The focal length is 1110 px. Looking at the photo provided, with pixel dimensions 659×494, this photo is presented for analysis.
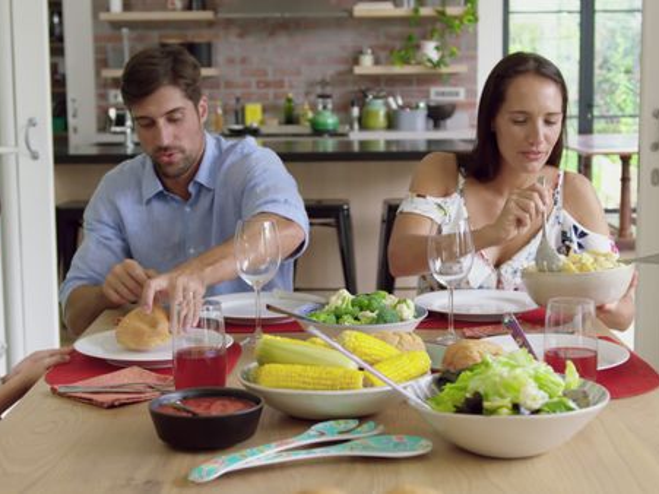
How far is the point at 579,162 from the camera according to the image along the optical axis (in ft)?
30.4

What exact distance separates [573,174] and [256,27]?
5.35 metres

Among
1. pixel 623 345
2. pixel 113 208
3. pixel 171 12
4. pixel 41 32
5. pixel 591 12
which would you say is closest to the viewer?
pixel 623 345

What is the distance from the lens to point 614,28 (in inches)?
371

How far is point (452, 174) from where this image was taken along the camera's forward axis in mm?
2705

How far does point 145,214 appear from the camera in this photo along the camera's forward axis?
2619mm

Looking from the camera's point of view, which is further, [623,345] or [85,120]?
[85,120]

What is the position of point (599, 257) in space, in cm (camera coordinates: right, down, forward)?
(48, 2, 197)

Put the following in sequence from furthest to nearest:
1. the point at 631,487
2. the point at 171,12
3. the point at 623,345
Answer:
the point at 171,12, the point at 623,345, the point at 631,487

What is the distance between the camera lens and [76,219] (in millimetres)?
4830

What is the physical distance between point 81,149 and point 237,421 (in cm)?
408

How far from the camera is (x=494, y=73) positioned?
260 cm

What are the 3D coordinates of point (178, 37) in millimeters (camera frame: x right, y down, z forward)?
(-1050, -1463, 7740)

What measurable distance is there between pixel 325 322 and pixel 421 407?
0.58 meters

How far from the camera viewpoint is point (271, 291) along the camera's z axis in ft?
8.00

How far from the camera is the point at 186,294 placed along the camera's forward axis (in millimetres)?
1782

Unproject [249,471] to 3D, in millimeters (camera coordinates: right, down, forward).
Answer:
(-92, 257, 1270)

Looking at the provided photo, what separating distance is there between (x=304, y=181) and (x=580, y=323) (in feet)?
11.4

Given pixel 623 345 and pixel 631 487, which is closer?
pixel 631 487

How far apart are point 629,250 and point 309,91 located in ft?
8.25

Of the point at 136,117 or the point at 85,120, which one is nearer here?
the point at 136,117

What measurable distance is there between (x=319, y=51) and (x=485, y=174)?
17.1 feet

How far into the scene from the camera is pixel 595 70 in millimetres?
9481
